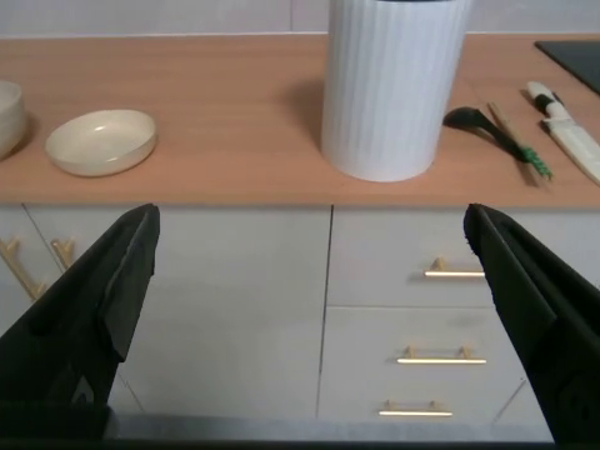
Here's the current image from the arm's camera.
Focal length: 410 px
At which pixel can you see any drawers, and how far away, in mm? (444, 311), 606 millimetres
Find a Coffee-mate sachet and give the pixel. I'd need a view that shows the Coffee-mate sachet, and this one doesn't.
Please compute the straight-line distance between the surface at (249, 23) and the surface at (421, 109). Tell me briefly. Approximately 566 millimetres.
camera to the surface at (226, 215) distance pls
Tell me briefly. Estimated at 477 millimetres.
